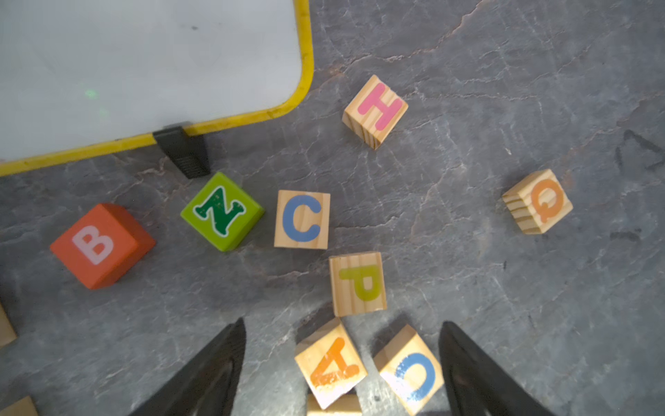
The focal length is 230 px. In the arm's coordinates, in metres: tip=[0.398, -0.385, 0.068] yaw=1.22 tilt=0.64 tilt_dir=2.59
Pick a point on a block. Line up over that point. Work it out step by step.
Block: pixel (333, 363)
Going straight down, the gripper lands at: (323, 307)
Offset right in the picture ≈ 0.004 m
Offset up in the picture ≈ -0.024 m
Picture right, in the arm's axes = (cos(yaw), sin(yaw)) = (cos(1.22), sin(1.22)) = (0.344, 0.939)
Picture up, in the arm's axes = (-sin(yaw), cos(yaw)) = (-0.939, 0.344)
Move = offset right · picture right + offset up · picture up = 0.004 · (0.344, 0.939) + (-0.024) · (-0.939, 0.344) = (0.024, -0.004) m
Target = tip + move = (0.398, -0.385) + (0.024, -0.004) = (0.422, -0.389) m
Length of the move = √(0.024² + (-0.004)²) = 0.024 m
Lined up before the move (within 0.02 m)? 0.024 ≥ 0.02, so no
